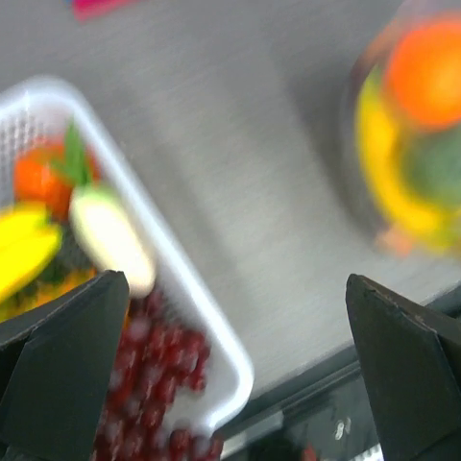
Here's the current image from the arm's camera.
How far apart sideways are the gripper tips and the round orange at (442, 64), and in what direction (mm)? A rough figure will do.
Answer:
right by 146 mm
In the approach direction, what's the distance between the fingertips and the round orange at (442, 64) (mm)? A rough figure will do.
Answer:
179 mm
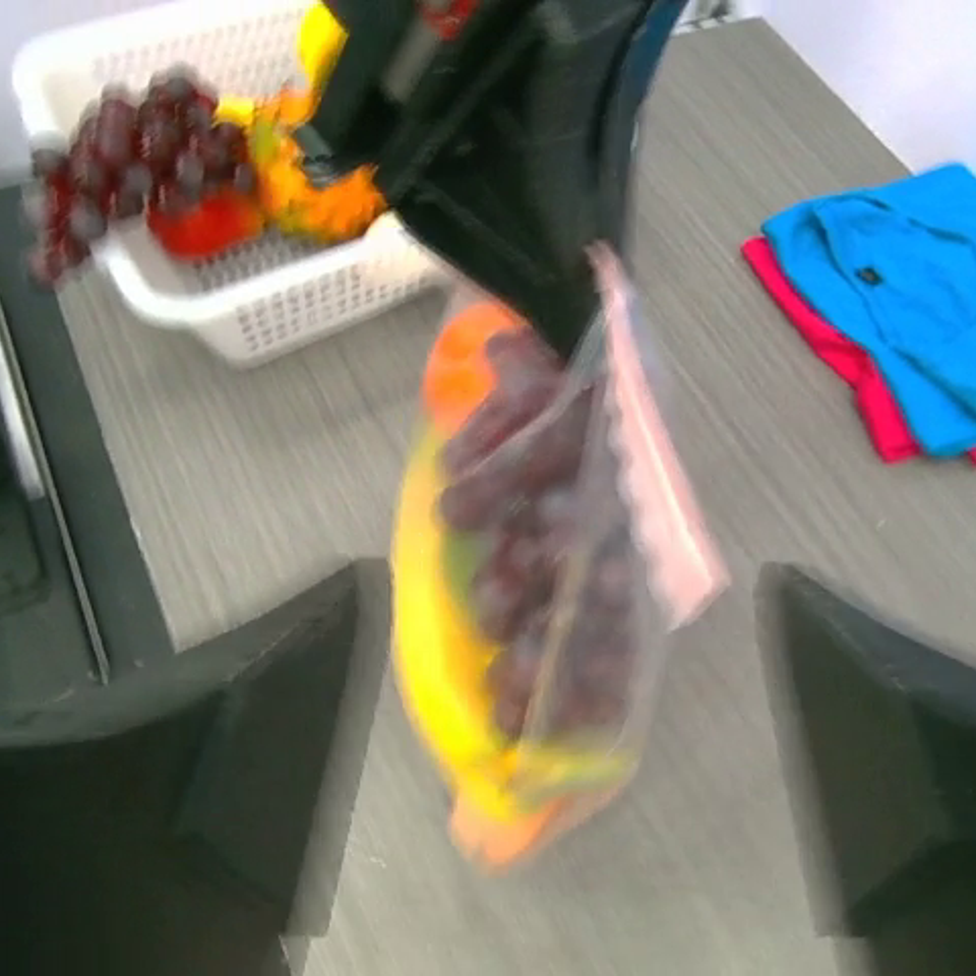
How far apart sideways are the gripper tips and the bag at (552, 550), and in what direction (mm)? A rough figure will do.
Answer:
left by 9 mm
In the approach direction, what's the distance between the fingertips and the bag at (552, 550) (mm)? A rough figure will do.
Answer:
75 mm
